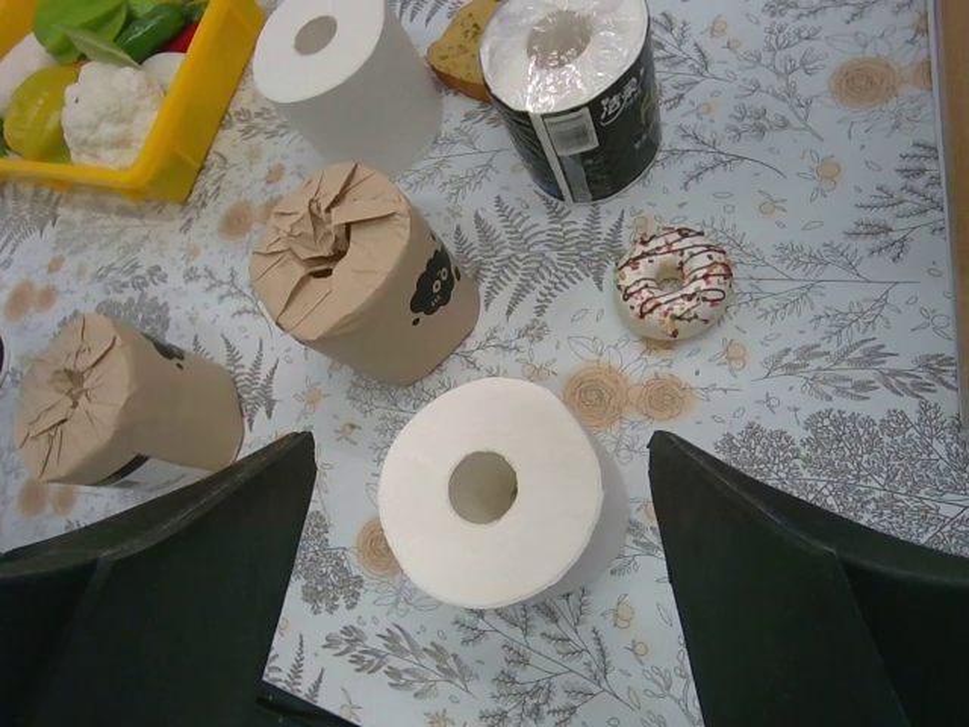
1. Should a gripper that must stay clear of the doughnut avoid moving right from the plain white paper towel roll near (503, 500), as seen by the camera?
yes
2. If the frame were rotated by one half-turn, where would the doughnut sit relative to the plain white paper towel roll, left or right?
left
3. Suppose a haze effect is added that grows stronger toward the bottom of the picture; which of the plain white paper towel roll or the doughnut looks hazier?
the plain white paper towel roll
4. Suppose the image is a map with north at the bottom. Is the plain white paper towel roll north of the doughnut?
yes
